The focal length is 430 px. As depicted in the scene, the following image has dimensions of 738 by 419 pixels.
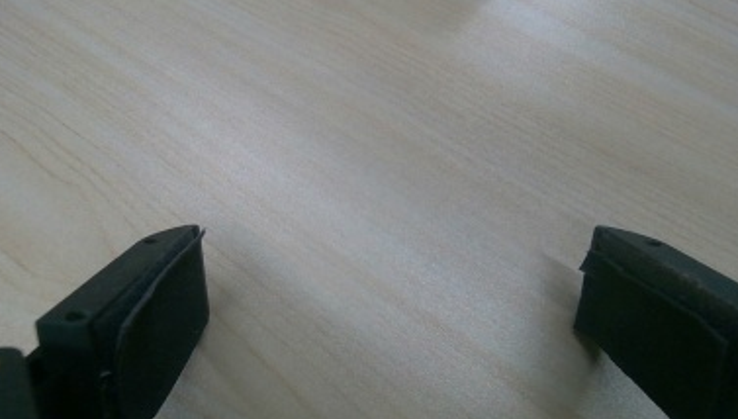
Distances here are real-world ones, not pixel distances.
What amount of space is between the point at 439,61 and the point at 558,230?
61 mm

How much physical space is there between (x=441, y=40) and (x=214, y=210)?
0.283 ft

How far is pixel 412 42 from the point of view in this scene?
13.4 cm

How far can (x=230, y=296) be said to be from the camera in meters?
0.103

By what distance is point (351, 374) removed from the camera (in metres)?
0.098

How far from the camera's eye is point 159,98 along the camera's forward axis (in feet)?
0.405

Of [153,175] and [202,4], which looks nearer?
[153,175]

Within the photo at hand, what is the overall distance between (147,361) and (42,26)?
0.423ft

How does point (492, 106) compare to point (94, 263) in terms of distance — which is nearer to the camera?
point (94, 263)

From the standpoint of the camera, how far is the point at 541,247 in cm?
11.0

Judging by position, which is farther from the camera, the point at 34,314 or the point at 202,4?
the point at 202,4

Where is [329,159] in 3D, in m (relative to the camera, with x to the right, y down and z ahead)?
(-0.011, -0.014, 0.118)

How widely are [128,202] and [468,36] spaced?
0.366 feet

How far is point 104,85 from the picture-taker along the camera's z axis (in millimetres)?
125

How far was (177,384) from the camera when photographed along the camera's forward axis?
96 millimetres

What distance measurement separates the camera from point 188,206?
11.0 cm

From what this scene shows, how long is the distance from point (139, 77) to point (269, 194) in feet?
0.190

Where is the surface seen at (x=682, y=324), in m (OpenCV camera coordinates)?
(0.047, 0.017, 0.065)

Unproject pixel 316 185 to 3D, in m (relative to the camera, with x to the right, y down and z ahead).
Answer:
(-0.014, -0.007, 0.115)

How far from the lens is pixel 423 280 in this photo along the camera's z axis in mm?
106

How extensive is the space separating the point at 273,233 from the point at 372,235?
2.6 centimetres
